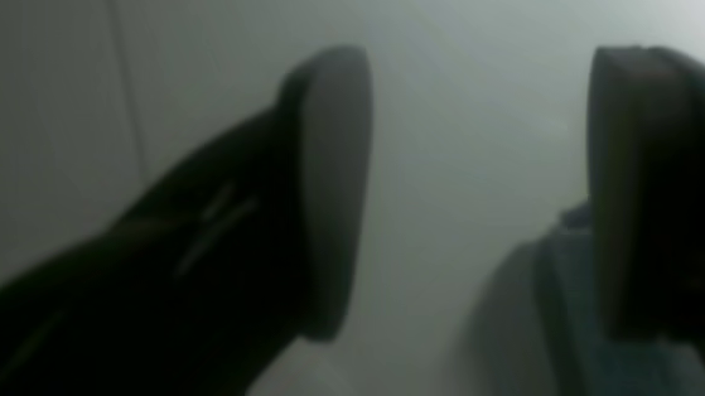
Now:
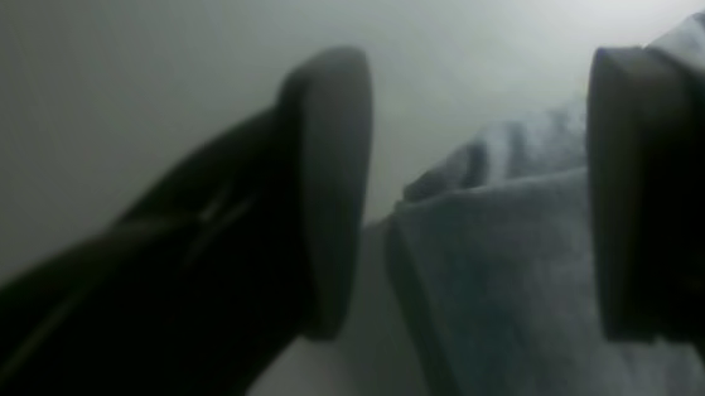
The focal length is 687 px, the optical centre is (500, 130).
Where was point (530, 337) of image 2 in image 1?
[674, 381]
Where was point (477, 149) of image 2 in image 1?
hidden
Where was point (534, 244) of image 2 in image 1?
hidden
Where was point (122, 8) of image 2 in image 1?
[320, 13]
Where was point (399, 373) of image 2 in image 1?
out of view
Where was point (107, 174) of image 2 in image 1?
hidden
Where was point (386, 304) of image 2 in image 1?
[534, 326]
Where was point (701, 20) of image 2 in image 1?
out of view
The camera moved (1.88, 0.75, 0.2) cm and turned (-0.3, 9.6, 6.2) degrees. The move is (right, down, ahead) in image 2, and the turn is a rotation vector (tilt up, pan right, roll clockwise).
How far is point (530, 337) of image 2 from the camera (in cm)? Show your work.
Same point in image 1: (674, 381)
Lens distortion: small
With the camera's turn undone = (674, 381) rotated by (0.3, -9.6, -6.2) degrees = (580, 356)
Disparity in x = 580 - 530 = 50 px
Pixels from centre = 580 - 500 = 80 px
Depth = (focal length · move right - pixels from centre · move ahead) / disparity = (687 · 1.88 - 80 · 0.2) / 50 = (1291.56 - 16) / 50 = 1275.56 / 50 = 25.5 cm
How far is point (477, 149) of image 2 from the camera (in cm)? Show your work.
Same point in image 1: hidden, so can't triangulate
Depth by eye ≈ 27.0 cm
